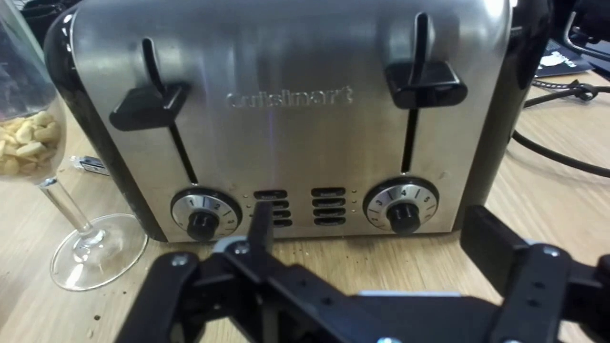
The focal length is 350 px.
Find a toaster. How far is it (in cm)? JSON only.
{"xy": [329, 107], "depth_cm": 19.4}
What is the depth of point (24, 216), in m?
0.336
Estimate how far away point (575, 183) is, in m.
0.304
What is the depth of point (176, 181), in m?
0.237
